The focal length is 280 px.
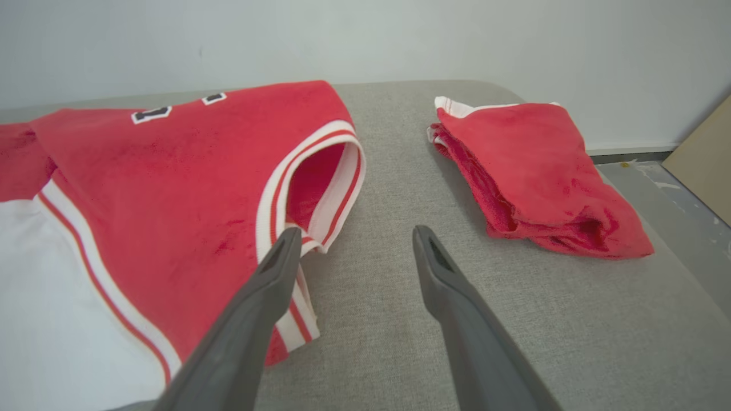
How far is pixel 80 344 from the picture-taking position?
150 millimetres

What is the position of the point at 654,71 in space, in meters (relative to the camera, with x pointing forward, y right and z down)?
(0.610, 0.667, -0.354)

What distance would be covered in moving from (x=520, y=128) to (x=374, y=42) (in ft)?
1.160

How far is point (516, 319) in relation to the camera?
0.184 metres

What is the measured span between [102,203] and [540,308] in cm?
28.5

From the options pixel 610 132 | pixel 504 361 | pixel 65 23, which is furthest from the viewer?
pixel 610 132

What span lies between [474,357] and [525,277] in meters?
0.166

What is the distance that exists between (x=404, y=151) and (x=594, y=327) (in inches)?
8.12

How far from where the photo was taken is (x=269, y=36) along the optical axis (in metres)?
0.452

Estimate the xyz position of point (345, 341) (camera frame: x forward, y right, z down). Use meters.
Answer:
(0.169, -0.013, 0.071)

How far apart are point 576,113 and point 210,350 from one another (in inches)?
34.25

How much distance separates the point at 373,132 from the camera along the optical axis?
0.956ft

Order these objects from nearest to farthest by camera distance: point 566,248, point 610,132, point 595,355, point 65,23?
point 595,355
point 566,248
point 65,23
point 610,132

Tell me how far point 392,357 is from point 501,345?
11.6 centimetres

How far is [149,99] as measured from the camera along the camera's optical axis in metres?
0.334

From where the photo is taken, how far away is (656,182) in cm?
79.9

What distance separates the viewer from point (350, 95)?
0.350 m

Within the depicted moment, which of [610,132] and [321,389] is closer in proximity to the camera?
[321,389]

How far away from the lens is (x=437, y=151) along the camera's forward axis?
27.7cm

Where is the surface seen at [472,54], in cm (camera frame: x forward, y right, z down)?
(52.8, 20.1, -32.6)

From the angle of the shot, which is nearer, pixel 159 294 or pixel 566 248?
pixel 159 294

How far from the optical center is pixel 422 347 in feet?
0.558

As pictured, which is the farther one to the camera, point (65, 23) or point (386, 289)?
point (65, 23)
